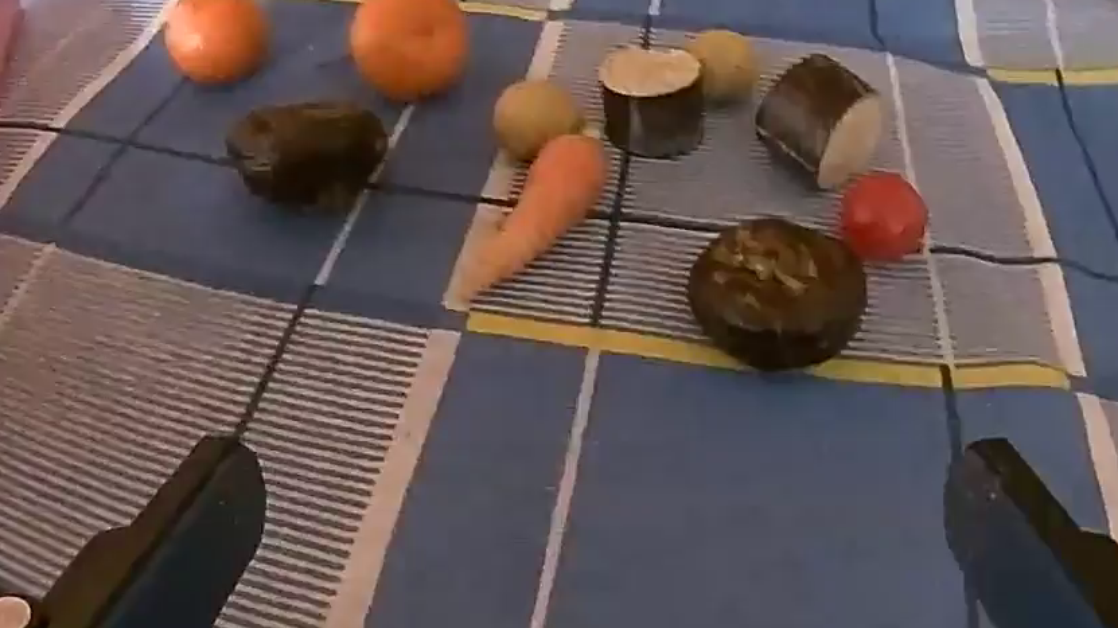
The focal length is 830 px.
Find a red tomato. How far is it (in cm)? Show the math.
Pixel: (885, 213)
Opposite edges: (883, 172), (883, 260)
Apparent span = 260 - 172 = 88 px
Physical span ~ 2.5 cm
Depth = focal length * physical span / apparent span = 830 * 2.5 / 88 = 23.6 cm
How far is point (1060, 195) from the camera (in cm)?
25.6
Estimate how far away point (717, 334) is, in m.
0.201
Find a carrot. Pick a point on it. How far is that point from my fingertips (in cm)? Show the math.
Where the fingertips would meet: pixel (610, 424), depth ~ 12.9 cm
Carrot: pixel (564, 176), depth ~ 23.5 cm
Ahead = object depth - fingertip depth = 23.5 - 12.9 = 10.6 cm
Right of the fingertips ~ -1.2 cm
Down from the fingertips ~ -4.2 cm
Distance = sqrt(ahead**2 + right**2 + down**2) = sqrt(10.6**2 + (-1.2)**2 + (-4.2)**2) = 11.5 cm
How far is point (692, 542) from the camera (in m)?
0.167
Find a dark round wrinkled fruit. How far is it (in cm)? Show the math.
Pixel: (772, 292)
Opposite edges: (694, 264), (858, 326)
Apparent span = sqrt((858 - 694)**2 + (326 - 264)**2) = 175 px
Physical span ~ 4.4 cm
Depth = focal length * physical span / apparent span = 830 * 4.4 / 175 = 20.9 cm
